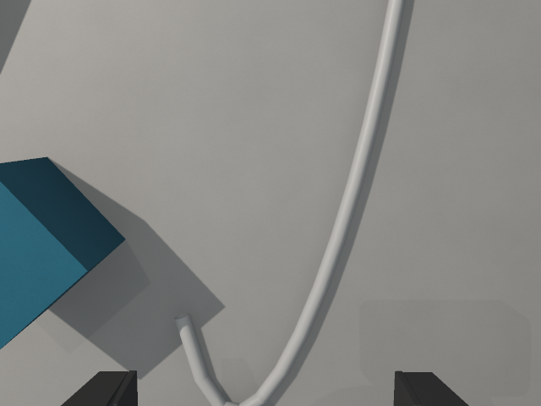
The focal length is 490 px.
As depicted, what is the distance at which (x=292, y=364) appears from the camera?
220mm

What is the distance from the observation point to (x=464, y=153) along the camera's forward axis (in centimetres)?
20.7

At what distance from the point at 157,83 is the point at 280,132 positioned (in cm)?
5.4

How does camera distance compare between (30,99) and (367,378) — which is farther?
(367,378)

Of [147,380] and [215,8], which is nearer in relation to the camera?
[215,8]

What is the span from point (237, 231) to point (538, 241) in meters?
0.131

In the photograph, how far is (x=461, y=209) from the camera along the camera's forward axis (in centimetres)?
21.1

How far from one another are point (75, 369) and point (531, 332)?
0.205 metres

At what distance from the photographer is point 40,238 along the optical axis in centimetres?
16.1

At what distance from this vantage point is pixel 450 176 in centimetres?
20.9

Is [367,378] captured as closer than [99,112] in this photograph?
No

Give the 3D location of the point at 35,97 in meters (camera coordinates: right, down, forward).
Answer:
(-0.096, -0.043, 0.200)

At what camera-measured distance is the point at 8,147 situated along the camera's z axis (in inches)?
7.99

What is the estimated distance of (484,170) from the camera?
0.208 meters

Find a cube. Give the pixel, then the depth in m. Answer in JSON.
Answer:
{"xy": [44, 240], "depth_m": 0.162}

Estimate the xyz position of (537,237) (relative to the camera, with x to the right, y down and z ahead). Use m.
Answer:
(0.116, 0.015, 0.213)

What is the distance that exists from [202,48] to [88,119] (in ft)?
0.182

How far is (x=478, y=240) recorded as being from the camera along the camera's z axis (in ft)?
0.699
